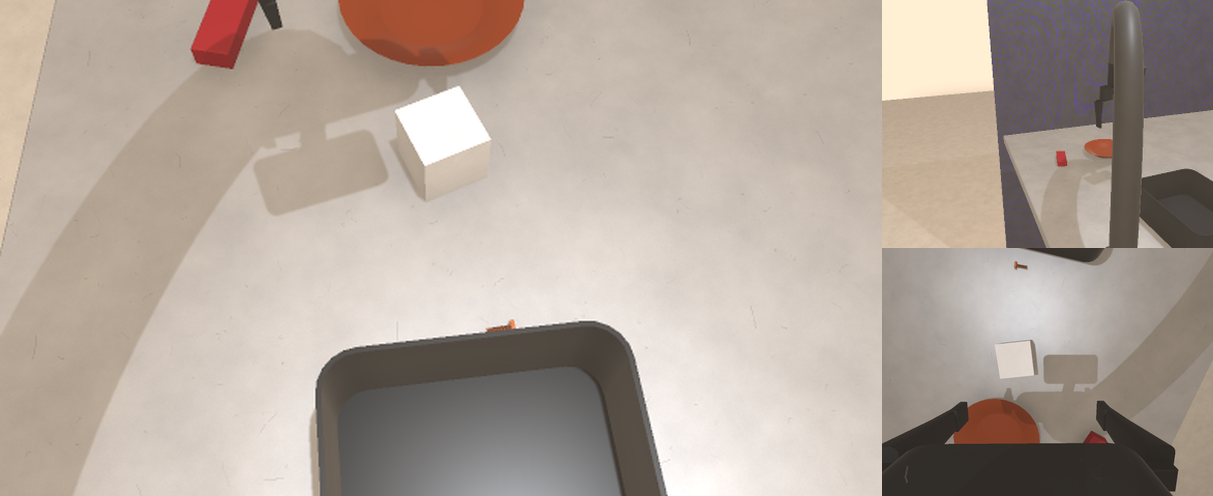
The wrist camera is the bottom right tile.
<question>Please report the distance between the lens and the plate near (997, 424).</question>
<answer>Roughly 32.1 centimeters.</answer>
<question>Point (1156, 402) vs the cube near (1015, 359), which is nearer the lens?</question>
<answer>The cube near (1015, 359).</answer>
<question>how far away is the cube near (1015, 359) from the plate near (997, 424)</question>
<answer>Roughly 13.6 centimeters.</answer>
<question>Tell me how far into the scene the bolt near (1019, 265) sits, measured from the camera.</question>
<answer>Roughly 26.9 centimeters.</answer>
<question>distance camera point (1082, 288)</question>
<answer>Roughly 28.3 centimeters.</answer>
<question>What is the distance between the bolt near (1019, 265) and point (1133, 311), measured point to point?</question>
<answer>Roughly 18.7 centimeters.</answer>
